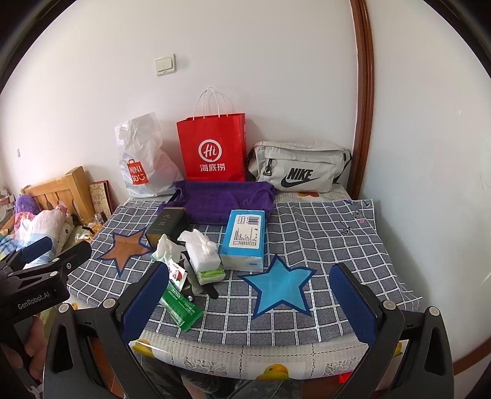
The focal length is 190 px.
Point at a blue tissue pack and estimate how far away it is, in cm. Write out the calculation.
Position in the image: (241, 251)
Opposite edges: (223, 239), (264, 241)
Apparent size = sqrt((264 - 223)^2 + (241 - 239)^2) = 41 px
Real size: about 9.1 cm
Distance from the camera = focal length * real size / apparent size = 190 * 9.1 / 41 = 42.2 cm
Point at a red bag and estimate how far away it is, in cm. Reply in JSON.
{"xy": [212, 141], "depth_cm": 62.3}
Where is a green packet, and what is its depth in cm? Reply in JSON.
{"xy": [183, 311], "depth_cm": 30.6}
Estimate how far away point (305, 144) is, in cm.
65.4
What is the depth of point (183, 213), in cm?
50.3
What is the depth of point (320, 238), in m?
0.47
